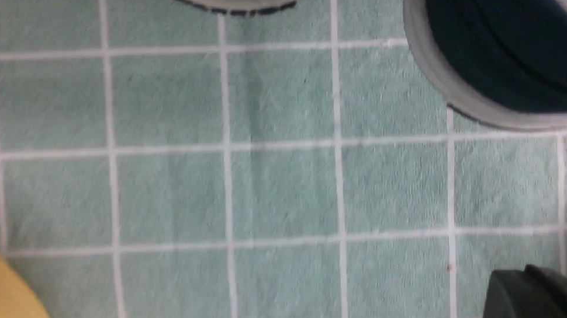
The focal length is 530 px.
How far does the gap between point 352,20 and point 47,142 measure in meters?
0.137

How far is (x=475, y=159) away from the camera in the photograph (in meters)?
0.220

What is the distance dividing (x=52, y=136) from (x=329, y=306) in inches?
5.37

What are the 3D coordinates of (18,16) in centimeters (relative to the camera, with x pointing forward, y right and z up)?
(22.7, -10.8, 5.8)

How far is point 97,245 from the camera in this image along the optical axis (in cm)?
22.8

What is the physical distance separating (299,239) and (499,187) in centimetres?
8.8

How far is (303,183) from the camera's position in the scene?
223 millimetres

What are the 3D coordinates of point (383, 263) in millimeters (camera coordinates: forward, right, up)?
(223, 43, -45)

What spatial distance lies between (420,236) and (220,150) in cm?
9.3

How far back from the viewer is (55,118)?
0.227 metres

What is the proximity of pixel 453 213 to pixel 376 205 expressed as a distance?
0.108 ft

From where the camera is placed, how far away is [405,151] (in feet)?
0.727

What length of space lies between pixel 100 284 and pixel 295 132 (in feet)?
0.344

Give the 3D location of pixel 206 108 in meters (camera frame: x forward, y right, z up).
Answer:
(0.224, -0.032, 0.021)

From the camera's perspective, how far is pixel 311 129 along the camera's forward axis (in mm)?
223

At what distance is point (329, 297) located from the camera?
224mm

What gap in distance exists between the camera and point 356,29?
22.1cm

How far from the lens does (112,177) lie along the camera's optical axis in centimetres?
22.7
